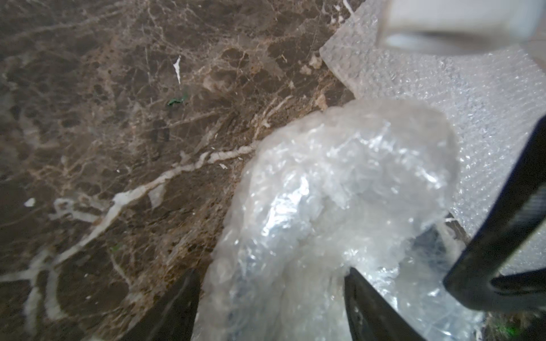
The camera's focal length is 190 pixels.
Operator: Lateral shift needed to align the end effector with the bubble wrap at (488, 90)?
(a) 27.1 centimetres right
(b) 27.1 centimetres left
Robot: a
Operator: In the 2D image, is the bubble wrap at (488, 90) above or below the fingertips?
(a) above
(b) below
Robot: a
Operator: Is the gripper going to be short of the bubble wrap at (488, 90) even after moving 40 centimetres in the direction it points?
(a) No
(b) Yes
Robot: a
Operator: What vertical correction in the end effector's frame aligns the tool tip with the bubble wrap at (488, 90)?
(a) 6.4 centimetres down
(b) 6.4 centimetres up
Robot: b
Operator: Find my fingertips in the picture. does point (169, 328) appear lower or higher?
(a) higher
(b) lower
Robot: b
